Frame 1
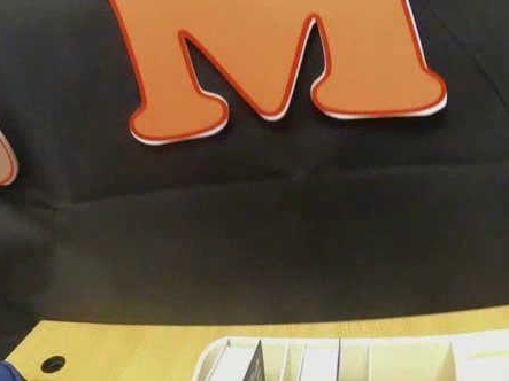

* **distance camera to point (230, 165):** 17 inches
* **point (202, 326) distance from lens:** 24 inches
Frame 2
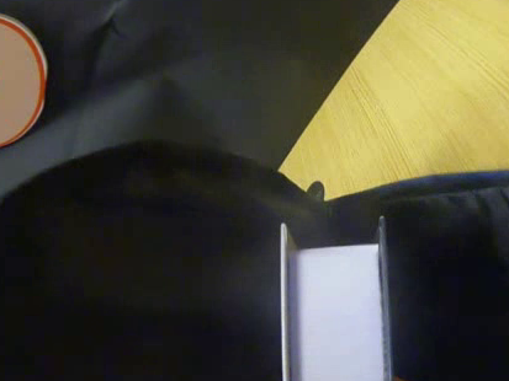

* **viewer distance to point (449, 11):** 13 inches
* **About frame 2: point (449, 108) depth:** 13 inches
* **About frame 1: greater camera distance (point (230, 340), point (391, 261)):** point (391, 261)
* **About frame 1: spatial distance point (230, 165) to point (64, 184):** 9 inches
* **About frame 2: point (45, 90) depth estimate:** 17 inches
